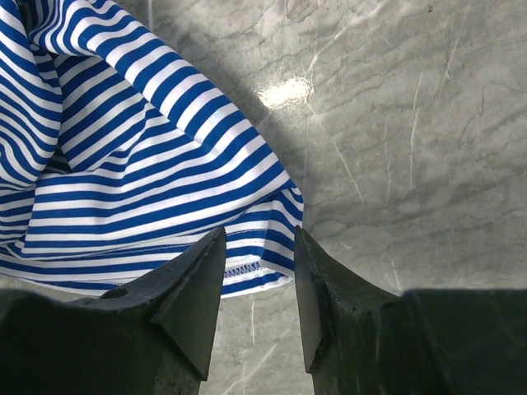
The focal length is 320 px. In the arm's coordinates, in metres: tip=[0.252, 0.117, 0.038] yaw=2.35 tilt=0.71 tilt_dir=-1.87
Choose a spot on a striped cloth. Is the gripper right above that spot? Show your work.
Striped cloth: at (128, 158)
Spot straight below the gripper: (264, 230)
Offset right in the image: about -0.086 m
Offset up in the image: about 0.030 m
Image right, in the arm's axes = (cos(yaw), sin(yaw)) = (cos(2.35), sin(2.35)) = (-0.703, 0.711)
Image up, in the arm's axes = (-sin(yaw), cos(yaw)) = (-0.711, -0.703)
Move = offset right * image right + offset up * image up = -0.086 * (-0.703, 0.711) + 0.030 * (-0.711, -0.703) = (0.039, -0.082) m
Goal = tip + move = (0.252, 0.117) + (0.039, -0.082) = (0.291, 0.035) m
Distance to move = sqrt(0.039^2 + (-0.082)^2) = 0.091 m
Lined up (within 0.02 m)? 0.091 >= 0.02, so no
